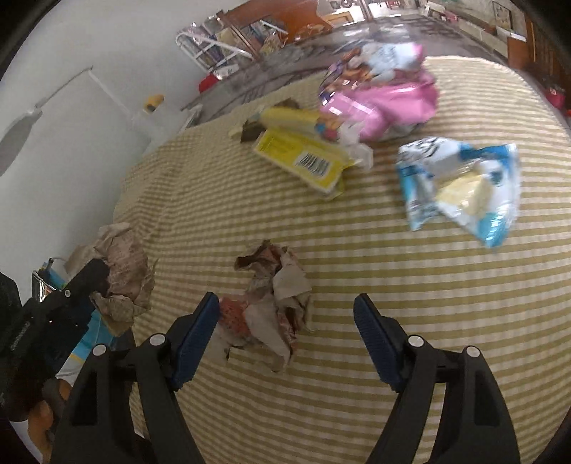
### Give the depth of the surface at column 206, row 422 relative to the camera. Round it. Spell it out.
fourteen centimetres

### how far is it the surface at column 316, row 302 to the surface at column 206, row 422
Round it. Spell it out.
sixteen centimetres

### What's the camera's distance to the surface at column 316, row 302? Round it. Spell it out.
fourteen centimetres

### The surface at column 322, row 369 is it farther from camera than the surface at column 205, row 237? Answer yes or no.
no

